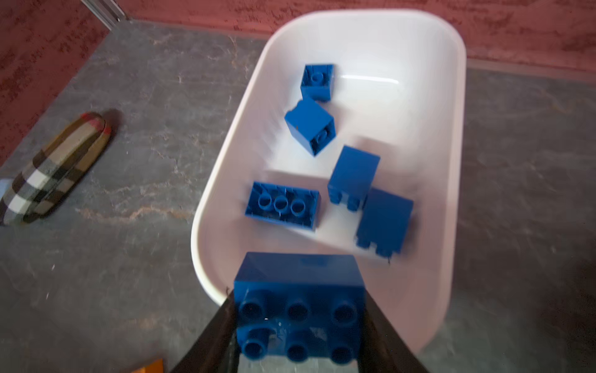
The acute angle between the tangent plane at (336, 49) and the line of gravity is 10°.
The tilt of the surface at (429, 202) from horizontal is 83°.
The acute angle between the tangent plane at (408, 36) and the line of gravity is 7°.
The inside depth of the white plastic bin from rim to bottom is 6.3 centimetres.
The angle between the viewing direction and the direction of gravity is 23°.
